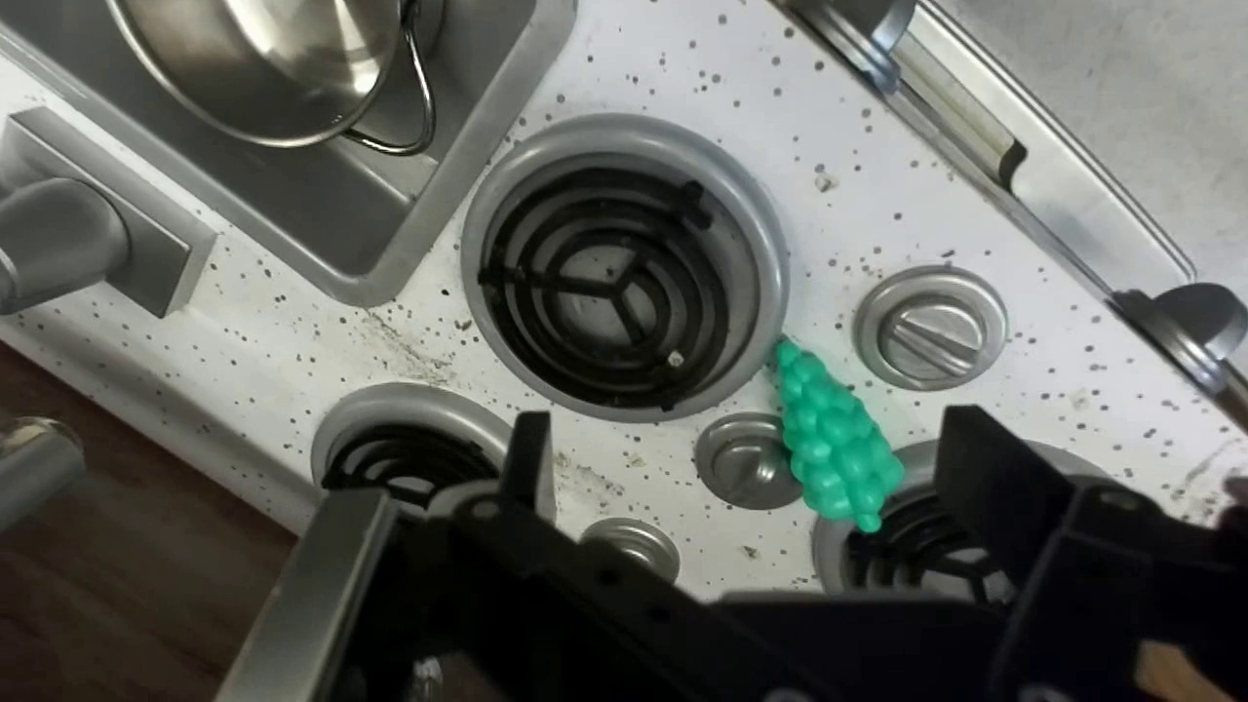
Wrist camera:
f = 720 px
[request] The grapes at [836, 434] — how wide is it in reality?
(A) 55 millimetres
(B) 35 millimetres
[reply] (B)
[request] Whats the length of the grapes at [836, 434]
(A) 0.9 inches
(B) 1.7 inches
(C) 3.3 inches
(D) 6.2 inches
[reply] (C)
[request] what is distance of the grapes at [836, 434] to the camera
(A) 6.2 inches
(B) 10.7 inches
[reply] (B)
